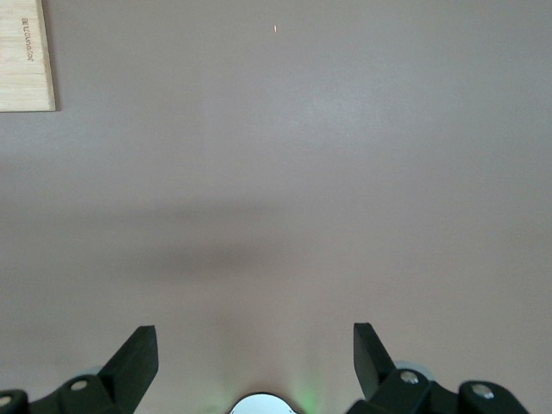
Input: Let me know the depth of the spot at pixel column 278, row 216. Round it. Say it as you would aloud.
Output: twenty-six inches
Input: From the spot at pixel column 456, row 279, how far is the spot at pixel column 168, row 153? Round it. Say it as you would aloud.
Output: twenty-five inches
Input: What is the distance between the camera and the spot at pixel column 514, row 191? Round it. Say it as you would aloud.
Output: twenty-five inches
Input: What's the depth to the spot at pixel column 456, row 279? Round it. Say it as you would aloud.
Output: twenty-seven inches
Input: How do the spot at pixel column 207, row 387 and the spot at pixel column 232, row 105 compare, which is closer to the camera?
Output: the spot at pixel column 232, row 105
